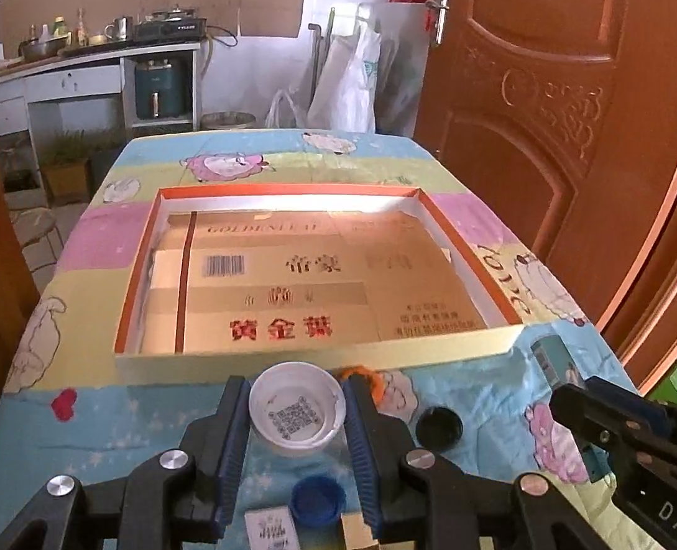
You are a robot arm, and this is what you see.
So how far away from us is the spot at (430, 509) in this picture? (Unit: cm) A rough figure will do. I'd say 6 cm.
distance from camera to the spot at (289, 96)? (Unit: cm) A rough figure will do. The depth is 131 cm.
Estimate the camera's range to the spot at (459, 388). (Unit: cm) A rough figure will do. That's 26 cm.
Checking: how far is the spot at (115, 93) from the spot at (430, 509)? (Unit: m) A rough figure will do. Estimated: 1.82 m.
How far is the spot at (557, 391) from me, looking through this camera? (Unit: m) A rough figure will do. Maybe 0.15 m.
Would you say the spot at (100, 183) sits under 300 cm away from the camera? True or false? True
